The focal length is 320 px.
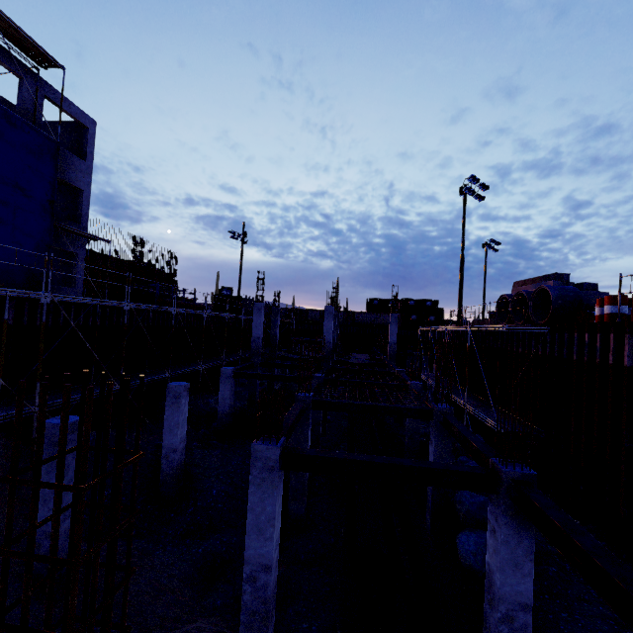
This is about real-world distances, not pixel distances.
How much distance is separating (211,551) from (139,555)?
2029 mm

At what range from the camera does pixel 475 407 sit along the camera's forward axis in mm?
15445

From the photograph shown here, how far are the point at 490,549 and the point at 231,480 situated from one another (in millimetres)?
10047

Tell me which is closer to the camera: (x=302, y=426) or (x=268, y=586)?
(x=268, y=586)

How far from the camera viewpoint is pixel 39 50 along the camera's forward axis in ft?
51.0

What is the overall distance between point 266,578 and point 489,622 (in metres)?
4.55

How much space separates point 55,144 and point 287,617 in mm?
22136

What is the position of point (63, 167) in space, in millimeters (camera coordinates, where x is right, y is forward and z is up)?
(-14771, 18500, 8701)

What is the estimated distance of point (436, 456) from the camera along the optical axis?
10984 mm

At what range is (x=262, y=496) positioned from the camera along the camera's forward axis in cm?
660

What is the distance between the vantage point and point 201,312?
75.4ft

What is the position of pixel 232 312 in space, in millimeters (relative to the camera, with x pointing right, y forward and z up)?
(-10810, 40938, 576)

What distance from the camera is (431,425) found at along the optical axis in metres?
11.5

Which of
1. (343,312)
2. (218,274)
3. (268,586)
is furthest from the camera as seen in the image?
(218,274)

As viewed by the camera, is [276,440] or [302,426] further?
[302,426]

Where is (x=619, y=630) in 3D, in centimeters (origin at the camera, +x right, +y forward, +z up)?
(638, 666, -661)

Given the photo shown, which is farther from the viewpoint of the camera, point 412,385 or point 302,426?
point 412,385

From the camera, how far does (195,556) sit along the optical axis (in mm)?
9797

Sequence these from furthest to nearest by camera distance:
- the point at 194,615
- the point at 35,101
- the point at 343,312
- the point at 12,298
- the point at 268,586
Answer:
the point at 343,312 > the point at 35,101 > the point at 12,298 > the point at 194,615 > the point at 268,586

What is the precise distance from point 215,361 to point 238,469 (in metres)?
13.5

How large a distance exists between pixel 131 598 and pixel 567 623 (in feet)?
32.7

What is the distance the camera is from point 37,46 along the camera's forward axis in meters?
15.3

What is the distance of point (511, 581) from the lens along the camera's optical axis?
6.00m
